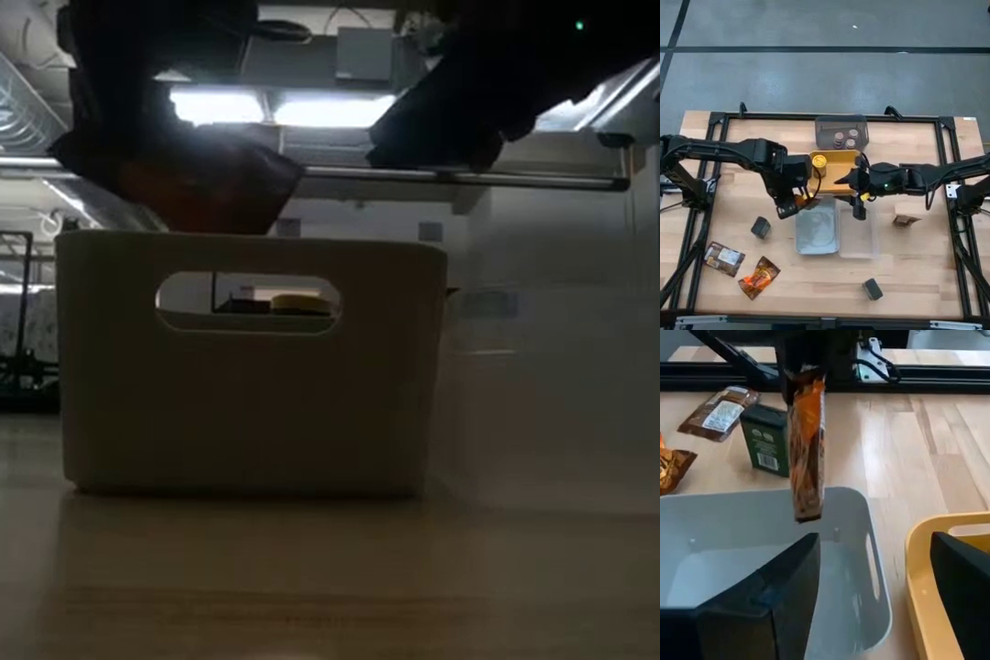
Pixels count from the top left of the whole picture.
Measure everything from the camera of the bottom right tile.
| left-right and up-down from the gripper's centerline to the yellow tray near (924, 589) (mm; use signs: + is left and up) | [-63, -130] |
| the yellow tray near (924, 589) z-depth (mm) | 288 |
